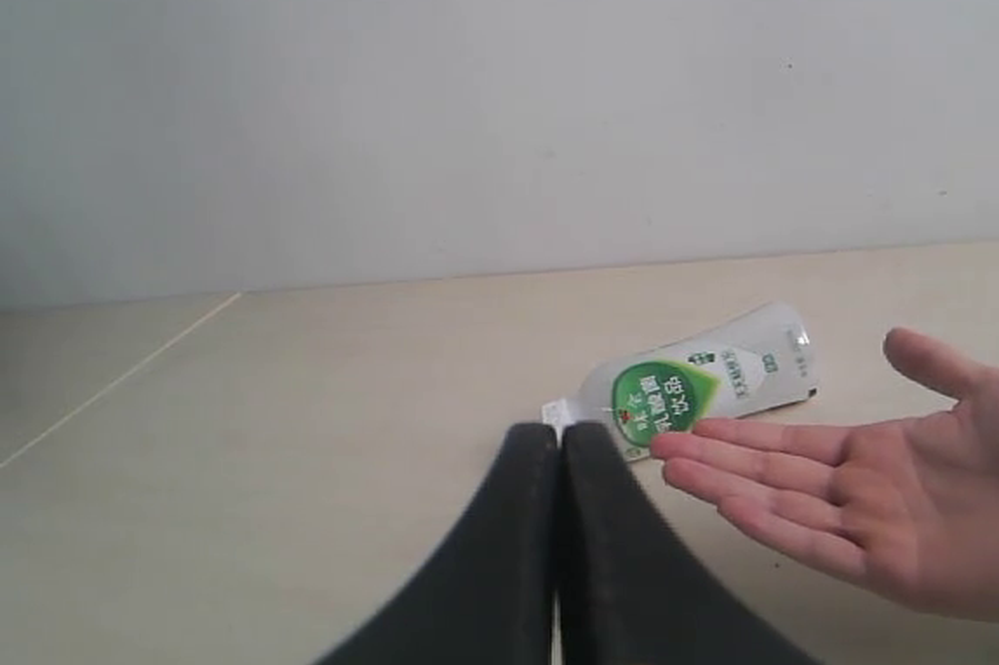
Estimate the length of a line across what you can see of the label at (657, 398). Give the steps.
Actual size: about 6.8 cm
Edges: (612, 415), (715, 377)
Size in the image = sqrt((715 - 612)^2 + (415 - 377)^2) = 110 px
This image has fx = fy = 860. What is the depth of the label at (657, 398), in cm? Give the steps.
Distance from the camera = focal length * actual size / size in the image = 860 * 6.8 / 110 = 53.2 cm
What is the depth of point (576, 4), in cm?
71.3
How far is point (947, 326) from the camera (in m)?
0.592
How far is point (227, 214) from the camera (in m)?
1.000
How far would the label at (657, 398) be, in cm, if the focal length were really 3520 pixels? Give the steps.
Distance from the camera = focal length * actual size / size in the image = 3520 * 6.8 / 110 = 217.6 cm
